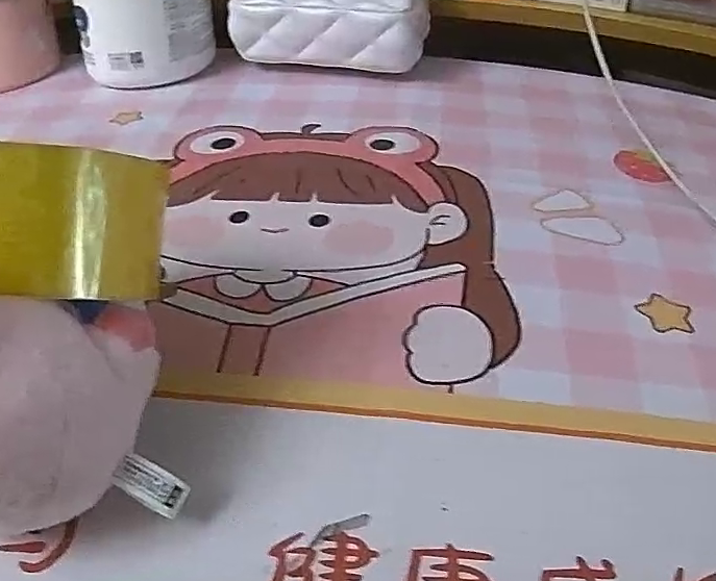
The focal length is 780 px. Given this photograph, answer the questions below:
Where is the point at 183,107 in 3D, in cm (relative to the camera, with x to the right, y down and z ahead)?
(-10.6, -11.8, 47.6)

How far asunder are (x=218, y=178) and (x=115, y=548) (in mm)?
226

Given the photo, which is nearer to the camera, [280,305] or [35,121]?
[280,305]

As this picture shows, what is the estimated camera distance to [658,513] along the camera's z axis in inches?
8.94

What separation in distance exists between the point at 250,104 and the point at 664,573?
0.368 meters

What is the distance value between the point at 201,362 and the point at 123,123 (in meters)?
0.239

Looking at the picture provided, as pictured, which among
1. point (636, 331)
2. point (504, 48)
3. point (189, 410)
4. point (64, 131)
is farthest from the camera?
point (504, 48)

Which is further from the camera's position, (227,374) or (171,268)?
(171,268)

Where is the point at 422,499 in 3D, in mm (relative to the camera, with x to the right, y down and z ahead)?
(20, 63, 231)

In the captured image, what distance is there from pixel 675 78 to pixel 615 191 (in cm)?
21.8

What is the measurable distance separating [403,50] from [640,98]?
0.166 metres

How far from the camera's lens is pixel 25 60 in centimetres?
52.6

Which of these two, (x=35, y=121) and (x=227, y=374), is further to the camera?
(x=35, y=121)

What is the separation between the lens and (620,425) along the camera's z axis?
0.845ft

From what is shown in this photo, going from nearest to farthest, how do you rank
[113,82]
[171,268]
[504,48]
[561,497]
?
[561,497], [171,268], [113,82], [504,48]

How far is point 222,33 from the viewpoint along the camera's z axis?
1.813 ft

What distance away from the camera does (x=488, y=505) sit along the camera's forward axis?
0.229 m

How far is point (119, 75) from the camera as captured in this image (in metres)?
0.495

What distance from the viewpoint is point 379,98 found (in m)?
0.481

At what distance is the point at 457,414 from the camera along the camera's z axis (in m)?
0.260

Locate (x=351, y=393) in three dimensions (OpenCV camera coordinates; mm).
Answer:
(-2, 35, 268)

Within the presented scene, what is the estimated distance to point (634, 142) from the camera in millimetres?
447

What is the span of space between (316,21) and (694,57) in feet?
0.944
